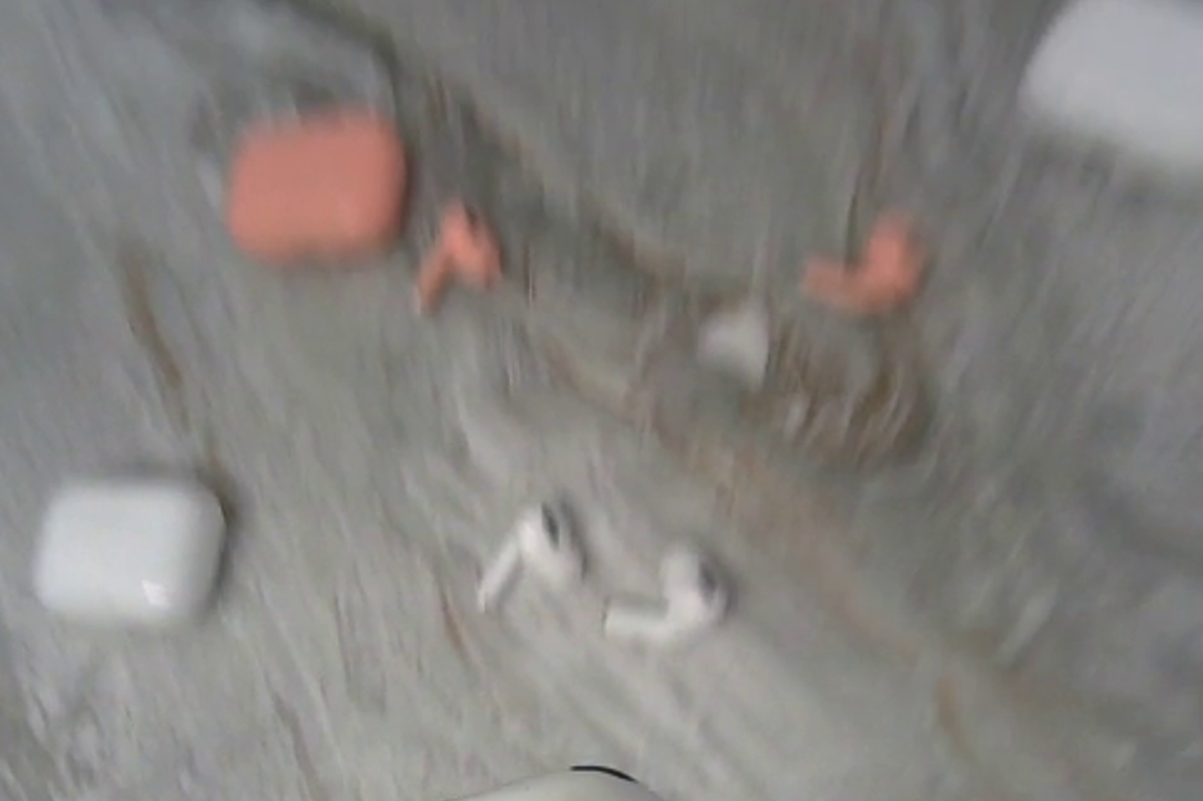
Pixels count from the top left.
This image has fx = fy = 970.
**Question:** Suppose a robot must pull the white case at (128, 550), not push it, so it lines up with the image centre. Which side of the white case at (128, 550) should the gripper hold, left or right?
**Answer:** right

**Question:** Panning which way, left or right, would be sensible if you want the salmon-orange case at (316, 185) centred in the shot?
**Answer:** left

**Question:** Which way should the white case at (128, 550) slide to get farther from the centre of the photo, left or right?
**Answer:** left

